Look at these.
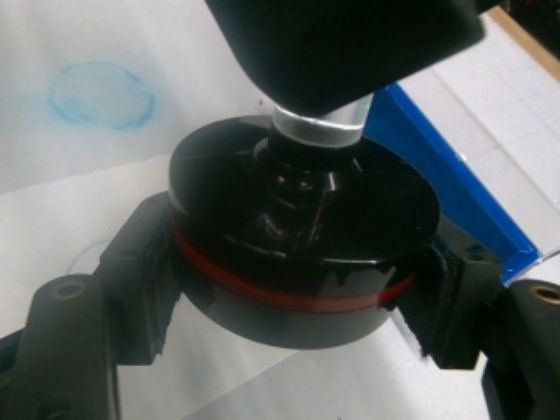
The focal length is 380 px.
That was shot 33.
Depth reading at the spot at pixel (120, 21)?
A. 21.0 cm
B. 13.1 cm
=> A
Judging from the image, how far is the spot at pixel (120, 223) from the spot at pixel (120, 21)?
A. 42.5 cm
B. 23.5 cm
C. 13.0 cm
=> C
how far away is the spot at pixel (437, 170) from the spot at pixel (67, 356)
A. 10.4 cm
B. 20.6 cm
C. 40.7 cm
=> B
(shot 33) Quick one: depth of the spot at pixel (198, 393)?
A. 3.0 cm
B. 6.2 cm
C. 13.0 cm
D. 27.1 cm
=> C
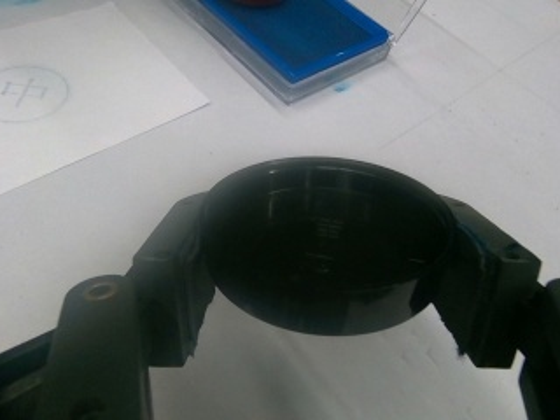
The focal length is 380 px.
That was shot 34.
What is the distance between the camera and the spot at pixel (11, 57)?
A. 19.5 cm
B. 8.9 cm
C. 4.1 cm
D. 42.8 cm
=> A
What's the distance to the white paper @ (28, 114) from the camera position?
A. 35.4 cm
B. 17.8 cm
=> B
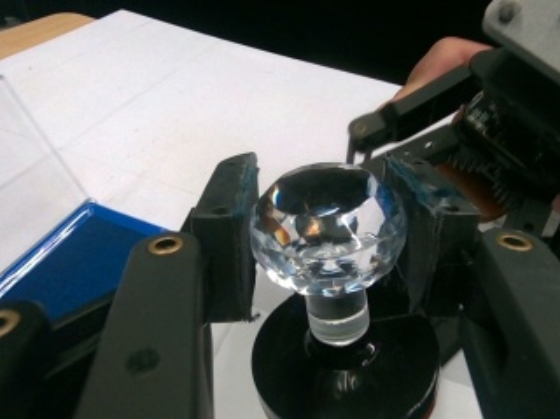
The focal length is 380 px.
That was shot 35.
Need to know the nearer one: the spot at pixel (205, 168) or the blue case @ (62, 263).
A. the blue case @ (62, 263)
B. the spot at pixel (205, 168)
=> A
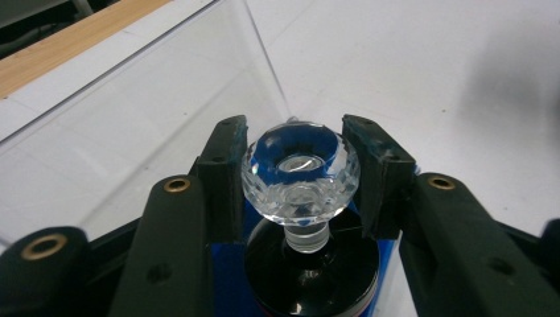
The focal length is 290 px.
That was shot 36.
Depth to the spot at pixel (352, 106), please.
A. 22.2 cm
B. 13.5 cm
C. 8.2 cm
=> A
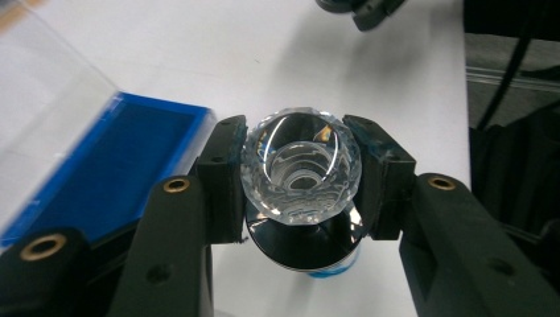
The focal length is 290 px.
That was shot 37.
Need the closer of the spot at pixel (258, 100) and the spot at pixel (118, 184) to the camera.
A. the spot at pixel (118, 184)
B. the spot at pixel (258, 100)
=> A
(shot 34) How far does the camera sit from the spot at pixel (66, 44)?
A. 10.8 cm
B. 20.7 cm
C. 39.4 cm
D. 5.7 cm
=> B
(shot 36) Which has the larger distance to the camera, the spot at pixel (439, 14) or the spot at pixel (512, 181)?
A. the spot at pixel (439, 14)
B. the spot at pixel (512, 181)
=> A
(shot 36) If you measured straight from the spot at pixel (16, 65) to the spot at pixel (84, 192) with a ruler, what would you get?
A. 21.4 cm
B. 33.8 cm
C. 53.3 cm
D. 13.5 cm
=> A
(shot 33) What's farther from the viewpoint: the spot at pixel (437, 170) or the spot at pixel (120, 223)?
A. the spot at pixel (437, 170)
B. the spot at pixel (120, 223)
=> A
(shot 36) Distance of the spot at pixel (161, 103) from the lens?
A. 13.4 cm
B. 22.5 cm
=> B
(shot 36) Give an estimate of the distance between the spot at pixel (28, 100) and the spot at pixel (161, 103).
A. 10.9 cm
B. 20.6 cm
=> A
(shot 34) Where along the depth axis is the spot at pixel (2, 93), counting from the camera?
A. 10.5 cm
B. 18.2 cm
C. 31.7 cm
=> B
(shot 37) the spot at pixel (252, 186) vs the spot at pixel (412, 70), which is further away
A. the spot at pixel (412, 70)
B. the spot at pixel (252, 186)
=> A
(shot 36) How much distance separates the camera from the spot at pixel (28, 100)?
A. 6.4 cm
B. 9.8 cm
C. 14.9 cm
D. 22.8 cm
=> D
